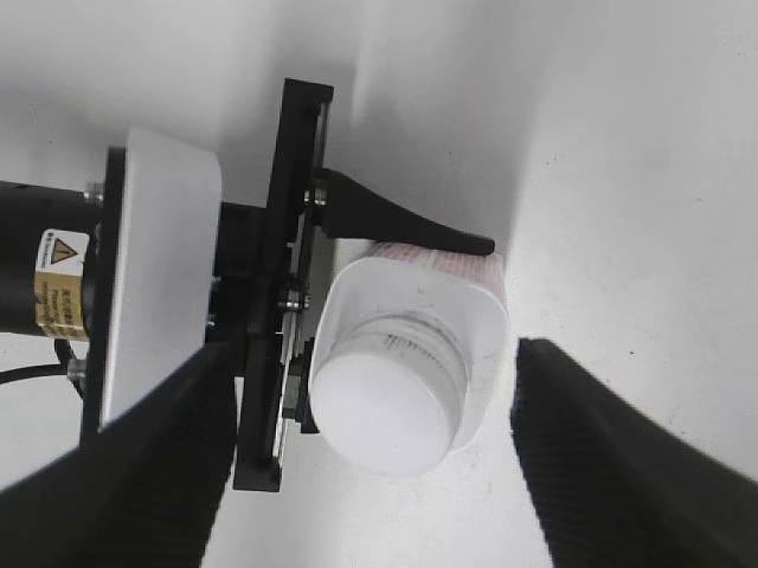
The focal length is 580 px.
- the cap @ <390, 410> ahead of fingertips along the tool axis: 16 millimeters
